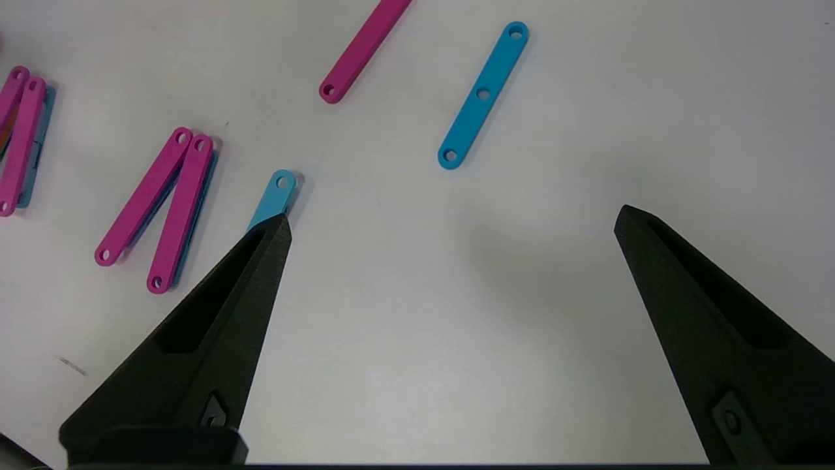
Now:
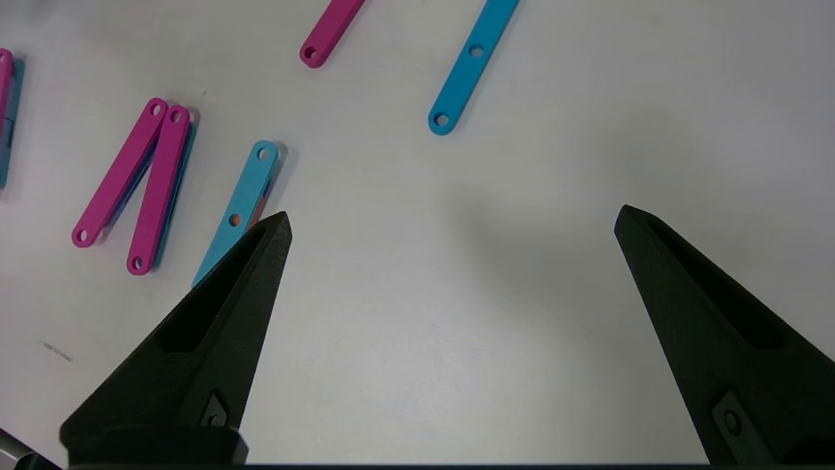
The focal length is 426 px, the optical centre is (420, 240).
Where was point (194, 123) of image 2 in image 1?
[217, 151]
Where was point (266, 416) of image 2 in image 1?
[278, 431]
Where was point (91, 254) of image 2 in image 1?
[112, 272]
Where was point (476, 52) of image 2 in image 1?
[483, 94]
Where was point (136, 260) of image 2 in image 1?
[155, 279]
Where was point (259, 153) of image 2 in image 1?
[278, 181]
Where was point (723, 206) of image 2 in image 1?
[707, 240]
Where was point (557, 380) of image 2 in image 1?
[556, 399]
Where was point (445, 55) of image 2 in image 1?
[454, 96]
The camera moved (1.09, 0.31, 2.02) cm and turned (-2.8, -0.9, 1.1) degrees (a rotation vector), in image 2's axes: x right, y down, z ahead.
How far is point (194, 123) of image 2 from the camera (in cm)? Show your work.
Match in image 1: (217, 151)
Lens distortion: small
Corrected for the turn = (217, 151) rotated by (2.8, 0.9, -1.1) degrees = (221, 134)
Parallax in x = 221 − 194 = 27 px
Pixels from centre = 221 − 420 = -199 px
Depth = (focal length × move right − pixels from centre × move ahead) ÷ parallax = (426 × 1.09 − (-199) × 2.02) ÷ 27 = (464.34 − (-401.98)) ÷ 27 = 866.32 ÷ 27 = 32.1 cm
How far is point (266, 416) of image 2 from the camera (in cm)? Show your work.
Match in image 1: (278, 431)
Lens distortion: small
Corrected for the turn = (278, 431) rotated by (2.8, 0.9, -1.1) degrees = (292, 408)
Parallax in x = 292 − 266 = 26 px
Pixels from centre = 292 − 420 = -128 px
Depth = (focal length × move right − pixels from centre × move ahead) ÷ parallax = (426 × 1.09 − (-128) × 2.02) ÷ 26 = (464.34 − (-258.56)) ÷ 26 = 722.9 ÷ 26 = 27.8 cm
